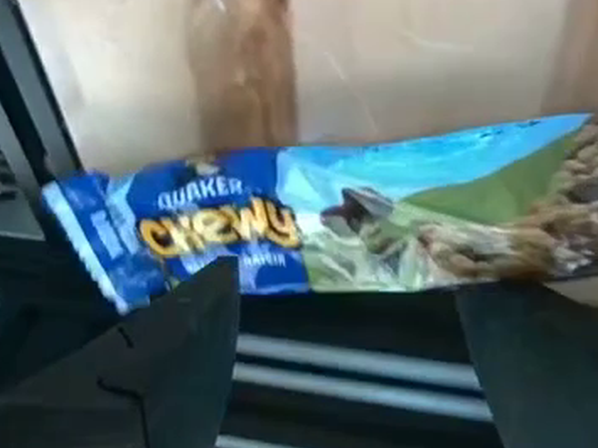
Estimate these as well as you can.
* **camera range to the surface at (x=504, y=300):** 8.7cm
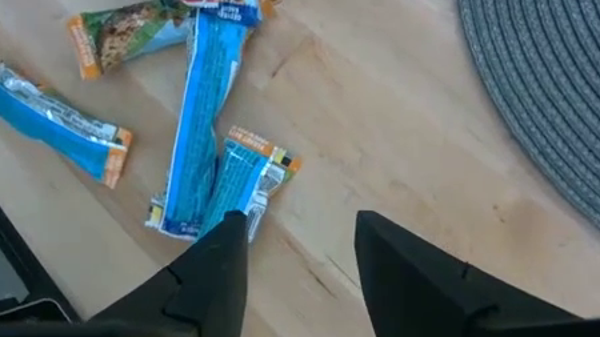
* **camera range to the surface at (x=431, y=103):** 21.8cm
